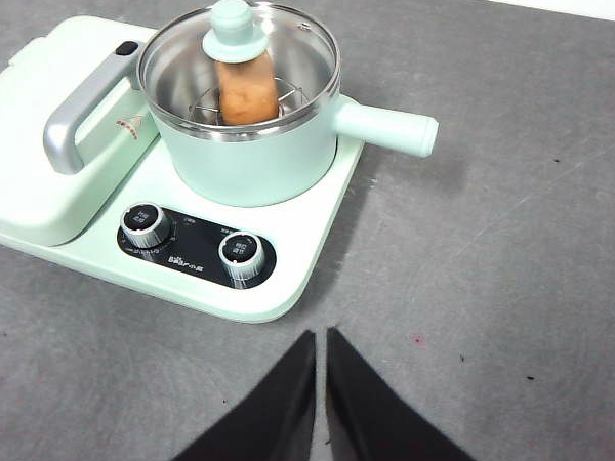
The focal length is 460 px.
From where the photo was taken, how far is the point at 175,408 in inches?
14.11

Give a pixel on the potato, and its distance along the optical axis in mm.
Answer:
[246,90], 362 mm

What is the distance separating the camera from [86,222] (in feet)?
1.262

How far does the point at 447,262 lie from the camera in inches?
16.68

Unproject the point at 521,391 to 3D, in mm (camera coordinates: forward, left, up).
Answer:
(357, -166, -126)

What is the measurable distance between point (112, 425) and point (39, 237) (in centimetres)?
15.6

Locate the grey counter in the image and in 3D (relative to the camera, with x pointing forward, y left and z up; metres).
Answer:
(516,247), at (0.430, -0.196, -0.016)

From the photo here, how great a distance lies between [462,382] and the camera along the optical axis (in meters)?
0.362

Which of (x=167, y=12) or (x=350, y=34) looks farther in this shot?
(x=167, y=12)

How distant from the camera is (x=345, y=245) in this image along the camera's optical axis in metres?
0.439

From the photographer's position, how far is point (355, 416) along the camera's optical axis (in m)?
0.079

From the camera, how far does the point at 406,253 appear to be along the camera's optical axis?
43.1cm

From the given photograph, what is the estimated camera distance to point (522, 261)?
42.1cm

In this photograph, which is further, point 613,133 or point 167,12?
point 167,12

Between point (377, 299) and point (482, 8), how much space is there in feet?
1.599

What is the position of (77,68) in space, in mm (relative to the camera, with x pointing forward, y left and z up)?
(461, 224, 159)

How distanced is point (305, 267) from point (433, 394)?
0.140 meters

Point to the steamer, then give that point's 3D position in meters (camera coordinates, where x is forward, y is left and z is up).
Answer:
(255, 154), at (0.344, 0.038, 0.057)

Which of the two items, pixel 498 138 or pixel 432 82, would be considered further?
pixel 432 82

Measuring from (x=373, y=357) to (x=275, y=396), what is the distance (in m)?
0.306
